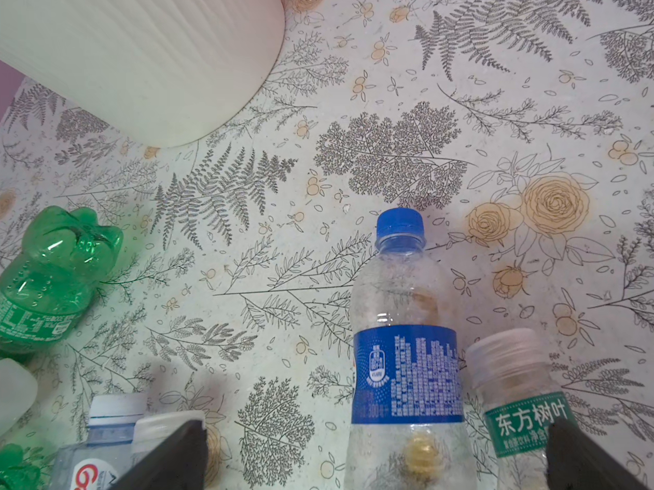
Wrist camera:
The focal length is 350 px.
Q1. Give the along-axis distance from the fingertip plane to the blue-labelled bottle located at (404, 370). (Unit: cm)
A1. 6.0

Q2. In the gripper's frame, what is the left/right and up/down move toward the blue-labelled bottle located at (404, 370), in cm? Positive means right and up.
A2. (1.4, -3.6)

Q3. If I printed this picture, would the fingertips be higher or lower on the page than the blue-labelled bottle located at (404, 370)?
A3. lower

